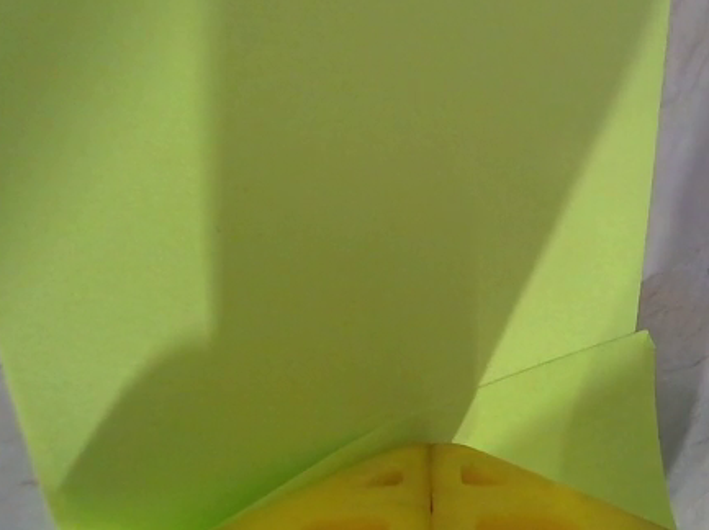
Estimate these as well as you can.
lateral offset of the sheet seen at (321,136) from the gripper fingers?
left: 12 millimetres
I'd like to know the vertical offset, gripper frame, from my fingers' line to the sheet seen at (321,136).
up: 51 millimetres
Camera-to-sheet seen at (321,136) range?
70 millimetres
